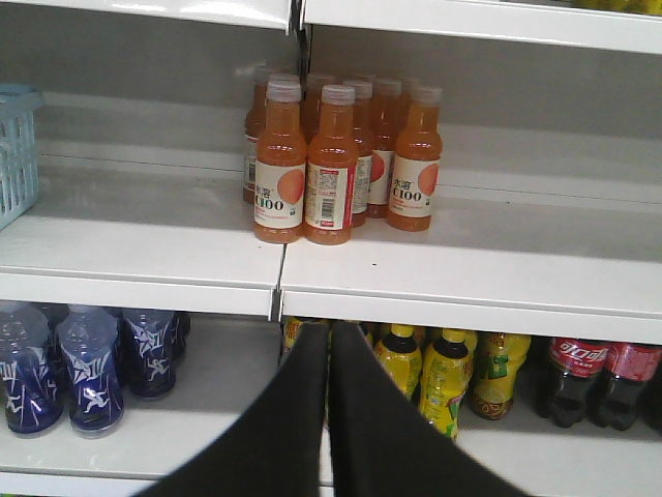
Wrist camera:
Checking pixel (38, 85) against pixel (578, 35), the farther from the camera turns out to be pixel (38, 85).
Checking pixel (327, 247) against pixel (244, 42), the farther from the camera turns out to be pixel (244, 42).
Checking pixel (328, 242) against pixel (493, 173), the farther from the camera turns out to be pixel (493, 173).
In camera coordinates, pixel (333, 329) has a depth of 112 mm.
Pixel (328, 242) and pixel (493, 173) are 360 mm apart.
